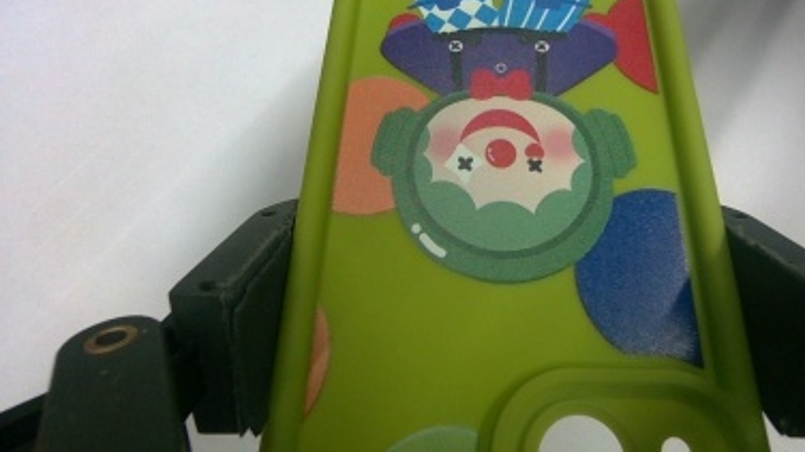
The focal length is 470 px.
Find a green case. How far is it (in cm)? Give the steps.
Position in the image: (512, 307)
Edge pixels: (302, 194), (716, 194)
Apparent size = 716 - 302 = 414 px
Actual size ≈ 6.8 cm
Distance = focal length · actual size / apparent size = 470 · 6.8 / 414 = 7.7 cm
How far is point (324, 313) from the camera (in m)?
0.071
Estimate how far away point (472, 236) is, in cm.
7.5
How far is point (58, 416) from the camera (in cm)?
4.4
